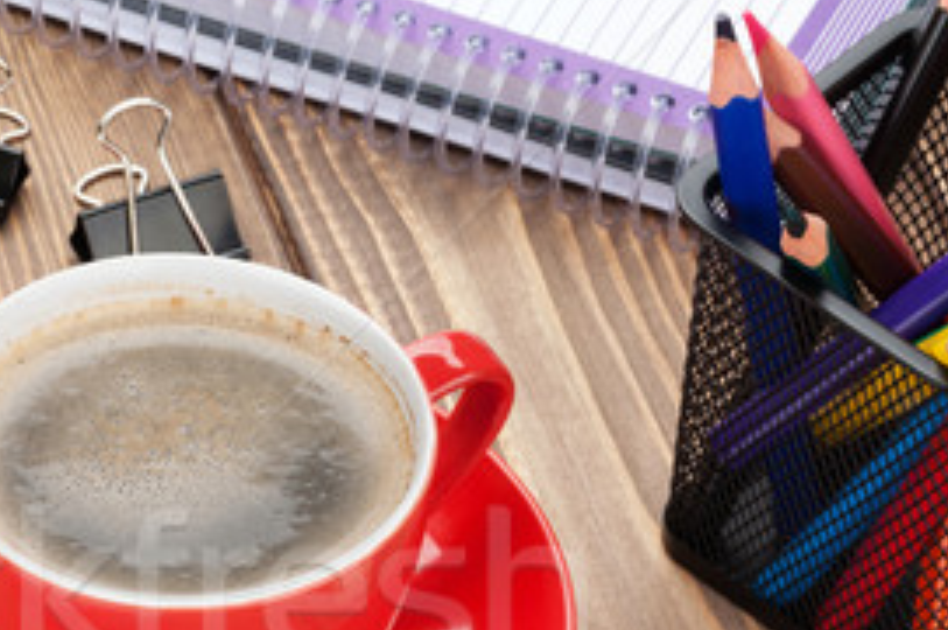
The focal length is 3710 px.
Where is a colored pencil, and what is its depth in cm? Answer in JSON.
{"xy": [750, 281], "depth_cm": 67.0}
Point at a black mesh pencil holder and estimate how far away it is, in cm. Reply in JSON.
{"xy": [904, 439], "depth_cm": 66.3}
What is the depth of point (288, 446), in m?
0.663
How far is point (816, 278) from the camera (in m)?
0.658
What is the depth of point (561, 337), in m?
0.756
